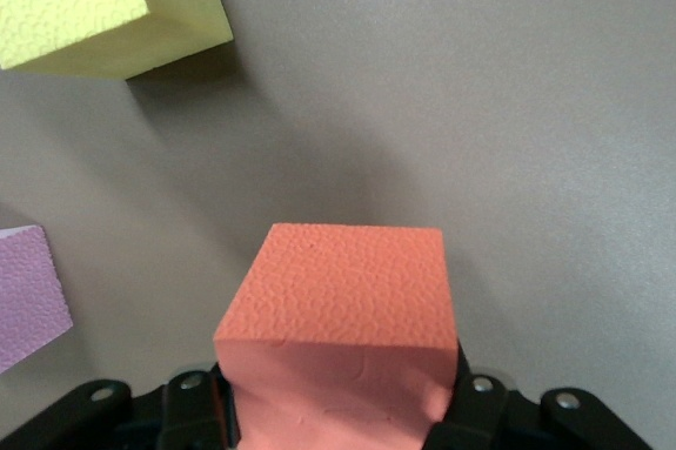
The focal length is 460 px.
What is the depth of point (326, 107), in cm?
21.1
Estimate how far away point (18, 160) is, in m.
0.23
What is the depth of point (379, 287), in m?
0.12
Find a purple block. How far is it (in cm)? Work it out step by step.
Position in the image: (35, 316)
Opposite edges: (36, 226), (36, 350)
Size in pixels = 350 - 226 = 124 px
Real size ≈ 6.3 cm
Depth = focal length * real size / size in pixels = 460 * 6.3 / 124 = 23.4 cm
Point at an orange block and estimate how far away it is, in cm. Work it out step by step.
Position in the image: (335, 337)
Opposite edges: (215, 342), (456, 342)
Size in pixels = 456 - 215 = 241 px
Real size ≈ 5.7 cm
Depth = focal length * real size / size in pixels = 460 * 5.7 / 241 = 10.9 cm
